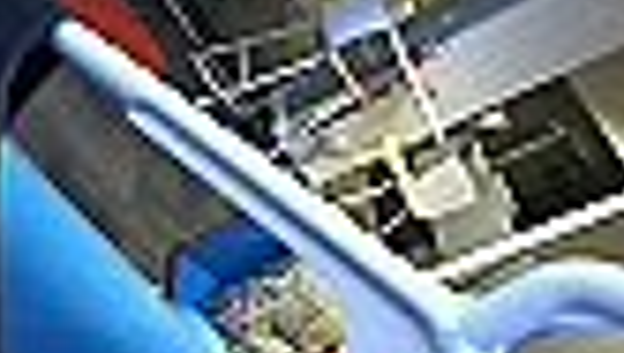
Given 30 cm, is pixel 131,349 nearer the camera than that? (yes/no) no
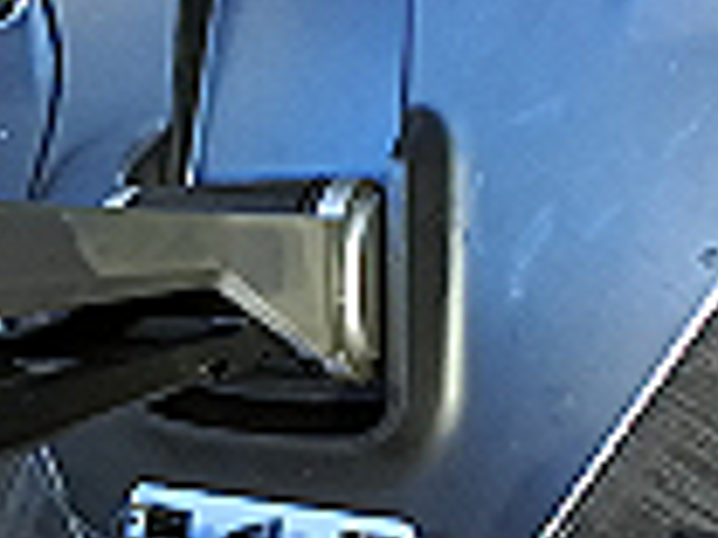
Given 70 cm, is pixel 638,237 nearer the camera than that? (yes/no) yes
